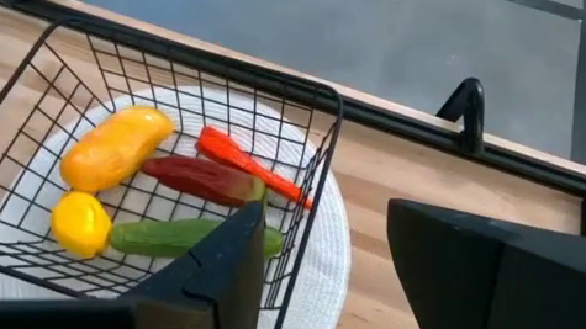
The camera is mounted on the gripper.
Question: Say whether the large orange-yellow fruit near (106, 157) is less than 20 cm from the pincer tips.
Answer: no

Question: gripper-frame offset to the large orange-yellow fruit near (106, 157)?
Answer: left by 19.5 cm; down by 9.1 cm; forward by 27.2 cm

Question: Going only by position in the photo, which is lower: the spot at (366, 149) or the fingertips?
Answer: the fingertips

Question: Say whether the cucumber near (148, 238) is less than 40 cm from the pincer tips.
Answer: yes

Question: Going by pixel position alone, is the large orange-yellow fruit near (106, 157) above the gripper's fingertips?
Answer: yes

